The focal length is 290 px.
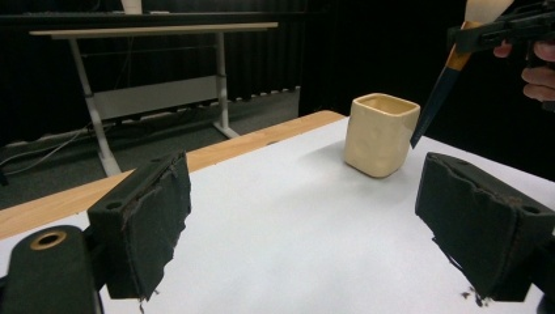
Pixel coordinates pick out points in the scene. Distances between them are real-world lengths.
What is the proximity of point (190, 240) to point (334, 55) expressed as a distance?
1292mm

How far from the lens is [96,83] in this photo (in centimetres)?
169.8

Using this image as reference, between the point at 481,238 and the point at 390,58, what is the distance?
1.207m

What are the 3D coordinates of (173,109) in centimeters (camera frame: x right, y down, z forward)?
(-83.4, -38.7, 226.9)

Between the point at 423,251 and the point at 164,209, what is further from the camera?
the point at 423,251

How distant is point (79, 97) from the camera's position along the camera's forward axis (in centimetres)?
189.8

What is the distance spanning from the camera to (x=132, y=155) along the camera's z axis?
1733 millimetres

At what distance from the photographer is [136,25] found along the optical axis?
3.159 feet

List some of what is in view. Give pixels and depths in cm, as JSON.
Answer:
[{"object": "cup", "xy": [381, 134], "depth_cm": 41.1}]

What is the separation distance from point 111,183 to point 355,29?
1.178 m

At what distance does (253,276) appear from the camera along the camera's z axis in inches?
11.35

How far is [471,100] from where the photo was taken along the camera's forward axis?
89.4 cm

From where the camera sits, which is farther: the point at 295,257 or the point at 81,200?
the point at 81,200

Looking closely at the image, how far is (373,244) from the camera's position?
0.332 metres

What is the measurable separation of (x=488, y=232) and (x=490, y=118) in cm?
99.8

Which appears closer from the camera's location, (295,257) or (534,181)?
(295,257)

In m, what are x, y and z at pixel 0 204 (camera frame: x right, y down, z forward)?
(-1.281, 0.218, 1.307)

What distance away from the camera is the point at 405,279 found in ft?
0.957
